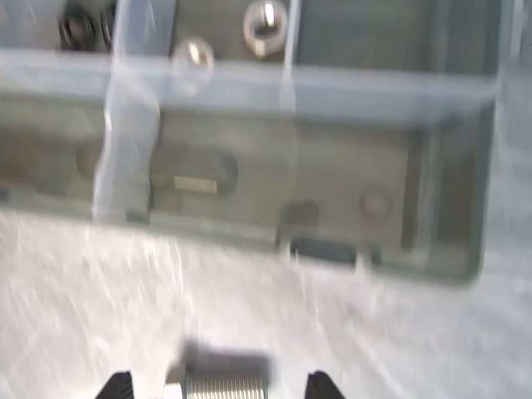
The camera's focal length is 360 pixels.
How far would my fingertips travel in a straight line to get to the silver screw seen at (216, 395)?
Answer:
About 9.4 cm
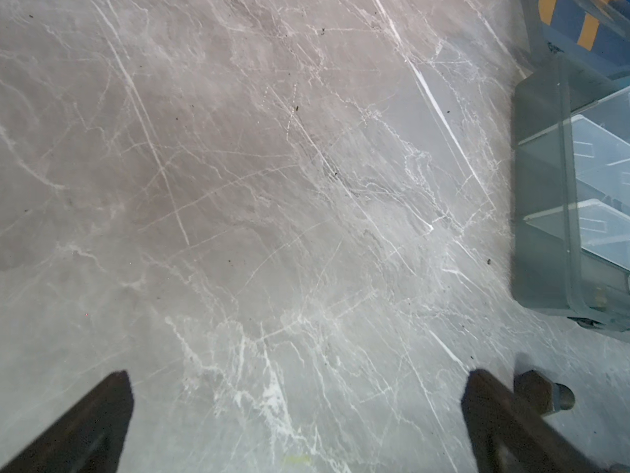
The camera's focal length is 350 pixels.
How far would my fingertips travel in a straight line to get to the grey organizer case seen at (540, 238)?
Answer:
About 24.1 cm
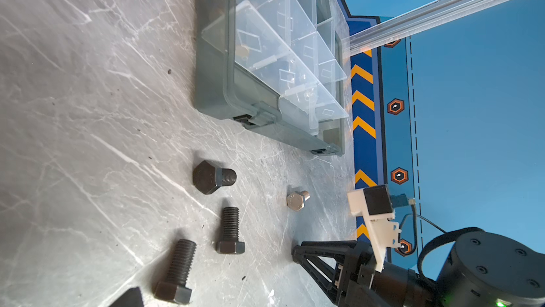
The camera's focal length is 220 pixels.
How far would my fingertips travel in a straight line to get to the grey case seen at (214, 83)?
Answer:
About 14.0 cm
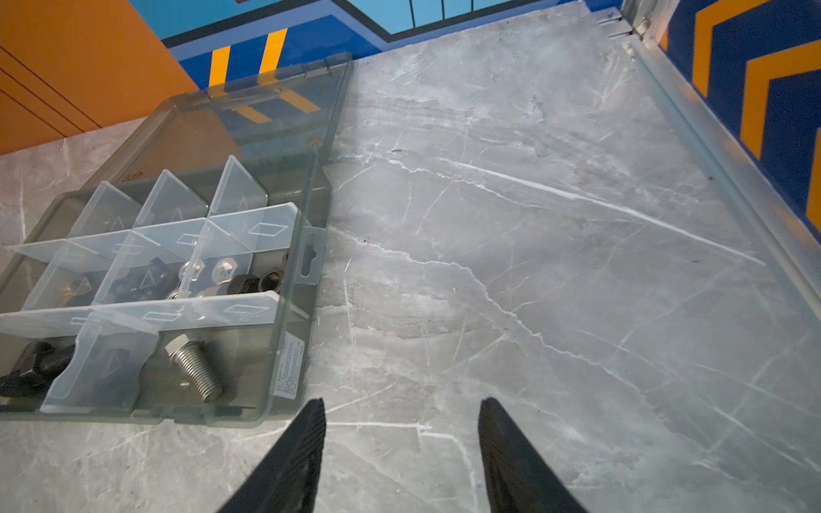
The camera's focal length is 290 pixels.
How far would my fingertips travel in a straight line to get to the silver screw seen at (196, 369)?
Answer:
About 19.4 cm
